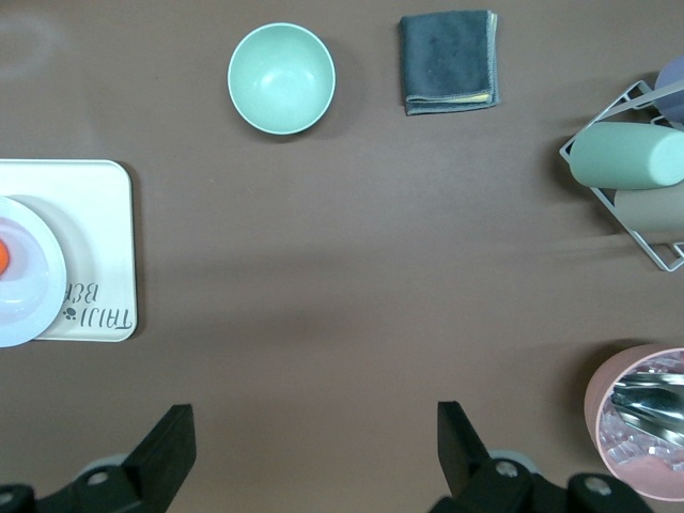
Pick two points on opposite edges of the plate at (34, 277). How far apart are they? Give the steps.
Real span ≈ 18.9 cm
Opposite edges: (33, 212), (33, 338)
Span in the image = 338 - 212 = 126 px
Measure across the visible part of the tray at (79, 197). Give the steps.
Real span ≈ 26.6 cm
Opposite edges: (64, 161), (72, 340)
Span in the image = √((72 - 64)² + (340 - 161)²) = 179 px
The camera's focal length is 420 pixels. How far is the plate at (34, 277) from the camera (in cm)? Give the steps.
Distance = focal length · real span / span in the image = 420 · 18.9 / 126 = 63.0 cm
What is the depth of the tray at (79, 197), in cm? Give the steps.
Distance = focal length · real span / span in the image = 420 · 26.6 / 179 = 62.4 cm
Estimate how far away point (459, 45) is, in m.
0.536
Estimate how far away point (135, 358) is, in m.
0.623
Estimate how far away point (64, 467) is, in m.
0.648
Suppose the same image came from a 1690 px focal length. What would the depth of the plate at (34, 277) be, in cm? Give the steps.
Distance = focal length · real span / span in the image = 1690 · 18.9 / 126 = 253.5 cm
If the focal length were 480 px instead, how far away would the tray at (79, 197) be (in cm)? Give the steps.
Distance = focal length · real span / span in the image = 480 · 26.6 / 179 = 71.3 cm
